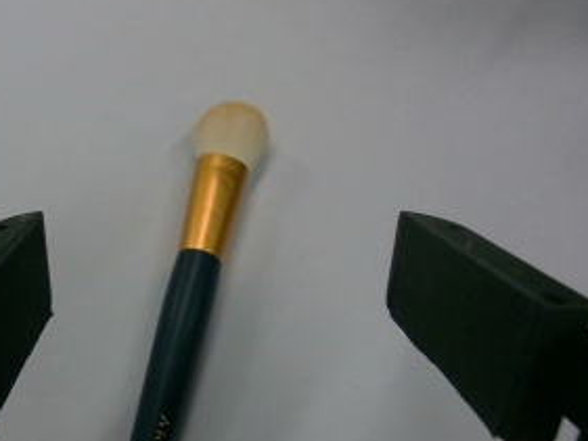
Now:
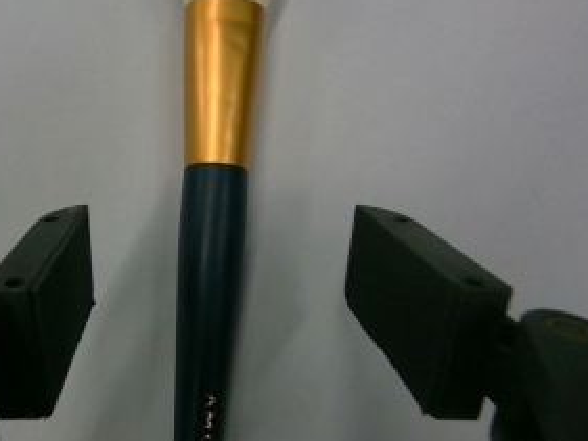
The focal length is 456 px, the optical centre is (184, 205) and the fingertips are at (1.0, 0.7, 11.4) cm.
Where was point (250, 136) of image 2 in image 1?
[227, 242]
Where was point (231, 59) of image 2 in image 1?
[222, 191]
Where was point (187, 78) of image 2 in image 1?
[190, 199]
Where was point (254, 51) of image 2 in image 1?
[238, 190]
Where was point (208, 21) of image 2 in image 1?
[210, 167]
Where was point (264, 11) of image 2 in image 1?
[248, 171]
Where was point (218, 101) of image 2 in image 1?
[209, 212]
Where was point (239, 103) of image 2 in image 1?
[223, 217]
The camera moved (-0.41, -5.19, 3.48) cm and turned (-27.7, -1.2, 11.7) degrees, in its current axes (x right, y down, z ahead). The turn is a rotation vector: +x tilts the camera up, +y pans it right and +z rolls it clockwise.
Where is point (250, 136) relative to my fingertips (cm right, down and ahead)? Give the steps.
Match in image 1: (227, 242)
Lens distortion: small
Without the rotation = (227, 242) rotated by (27.7, 1.2, -11.7) degrees = (224, 0)
Parallax in y = 0 - 136 = -136 px
Pixels from centre = 0 - 205 = -205 px
Depth = (focal length * move down - pixels from centre * move ahead) / parallax = (456 * (-5.19) - (-205) * 3.48) / (-136) = (-2366.64 - (-713.4)) / (-136) = -1653.24 / (-136) = 12.2 cm
Right of the camera = (x - centre x) * depth / focal length = (250 - 184) * 12.2 / 456 = 1.8 cm
Down from the camera = (y - centre y) * depth / focal length = (136 - 205) * 12.2 / 456 = -1.8 cm
Offset = (right, down, depth) - fingertips = (1.8, -1.8, 12.2) - (1.0, 0.7, 11.4) = (0.8, -2.5, 0.8) cm
Would the fingertips close on that exact spot? no
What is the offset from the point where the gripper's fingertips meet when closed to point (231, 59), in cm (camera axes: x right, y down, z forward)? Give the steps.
Match in image 1: (222, 191)
Lens distortion: small
Without the rotation = (222, 191) rotated by (27.7, 1.2, -11.7) degrees = (209, -62)
Parallax in y = -62 - 59 = -121 px
Pixels from centre = -62 - 205 = -267 px
Depth = (focal length * move down - pixels from centre * move ahead) / parallax = (456 * (-5.19) - (-267) * 3.48) / (-121) = (-2366.64 - (-929.16)) / (-121) = -1437.48 / (-121) = 11.9 cm
Right of the camera = (x - centre x) * depth / focal length = (231 - 184) * 11.9 / 456 = 1.2 cm
Down from the camera = (y - centre y) * depth / focal length = (59 - 205) * 11.9 / 456 = -3.8 cm
Offset = (right, down, depth) - fingertips = (1.2, -3.8, 11.9) - (1.0, 0.7, 11.4) = (0.2, -4.5, 0.5) cm
Would the fingertips close on that exact spot? no
